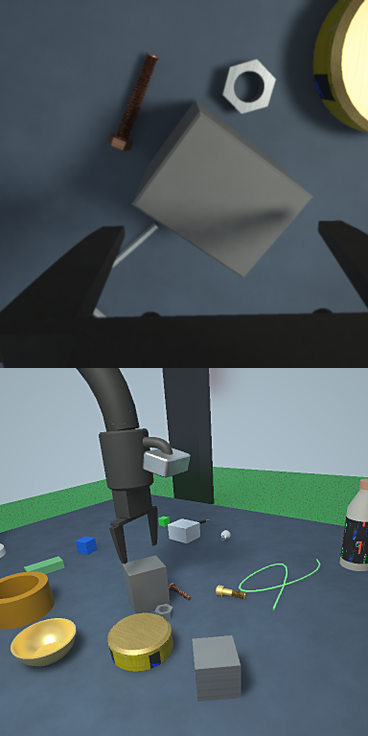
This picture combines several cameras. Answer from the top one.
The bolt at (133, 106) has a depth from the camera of 20.8 cm.
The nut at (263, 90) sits 20.3 cm from the camera.
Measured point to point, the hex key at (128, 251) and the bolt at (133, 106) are 9.2 cm apart.
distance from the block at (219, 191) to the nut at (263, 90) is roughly 8.0 cm
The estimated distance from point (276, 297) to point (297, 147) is 10.4 cm.
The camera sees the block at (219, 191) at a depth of 15.3 cm.
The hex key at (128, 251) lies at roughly 23.9 cm from the camera.
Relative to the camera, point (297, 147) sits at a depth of 22.3 cm.
